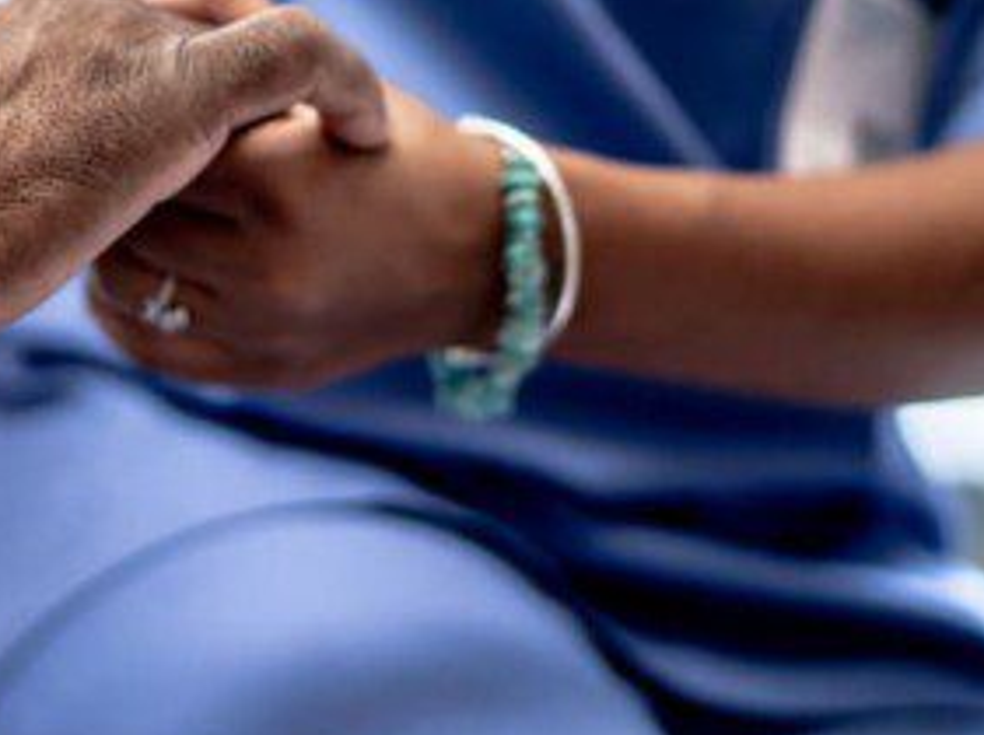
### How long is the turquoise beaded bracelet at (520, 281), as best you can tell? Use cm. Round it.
7

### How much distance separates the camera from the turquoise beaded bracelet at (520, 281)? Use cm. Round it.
82

